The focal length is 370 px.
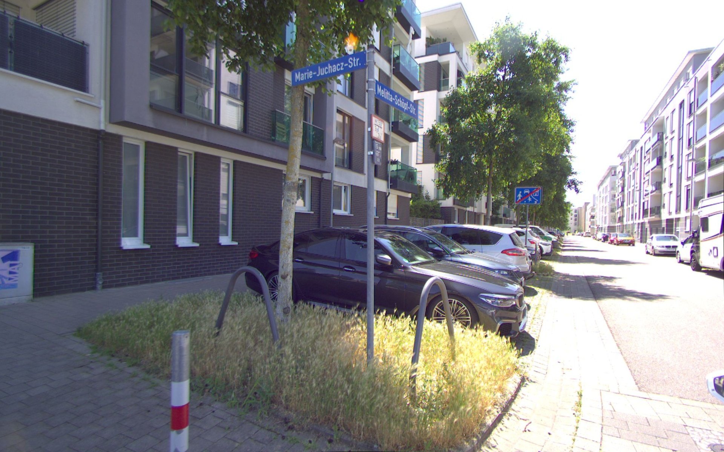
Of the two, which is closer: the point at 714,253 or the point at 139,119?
the point at 139,119

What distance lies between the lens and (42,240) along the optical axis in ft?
21.3

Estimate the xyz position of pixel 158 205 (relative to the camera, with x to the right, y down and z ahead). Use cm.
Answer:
(-465, -51, 840)

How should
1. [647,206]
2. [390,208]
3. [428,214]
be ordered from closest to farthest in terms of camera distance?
1. [390,208]
2. [428,214]
3. [647,206]

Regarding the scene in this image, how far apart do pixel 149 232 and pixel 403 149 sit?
15.7 metres

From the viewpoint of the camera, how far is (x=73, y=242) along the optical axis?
696cm

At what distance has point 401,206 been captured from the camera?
69.3 ft

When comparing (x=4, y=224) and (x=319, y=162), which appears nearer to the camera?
(x=4, y=224)

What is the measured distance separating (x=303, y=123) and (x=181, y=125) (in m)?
5.27

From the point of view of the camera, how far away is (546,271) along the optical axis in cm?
1319

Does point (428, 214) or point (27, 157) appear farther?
point (428, 214)

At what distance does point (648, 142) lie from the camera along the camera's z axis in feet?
153

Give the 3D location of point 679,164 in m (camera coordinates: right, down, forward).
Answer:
(30.66, -6.03, 36.18)

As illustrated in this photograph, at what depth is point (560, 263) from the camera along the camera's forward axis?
16302 mm

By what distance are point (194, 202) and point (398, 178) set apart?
37.7 feet

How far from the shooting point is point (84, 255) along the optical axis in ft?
23.3

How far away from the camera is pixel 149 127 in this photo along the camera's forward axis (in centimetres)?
791

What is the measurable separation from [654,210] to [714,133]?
17.3 metres

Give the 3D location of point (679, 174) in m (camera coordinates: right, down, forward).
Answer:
(30.62, -5.02, 36.16)

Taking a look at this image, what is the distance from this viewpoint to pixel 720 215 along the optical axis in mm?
12134

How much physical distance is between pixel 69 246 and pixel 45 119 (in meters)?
2.21

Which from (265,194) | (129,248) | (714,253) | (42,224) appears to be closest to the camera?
(42,224)

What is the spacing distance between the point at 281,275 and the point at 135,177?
18.7 ft
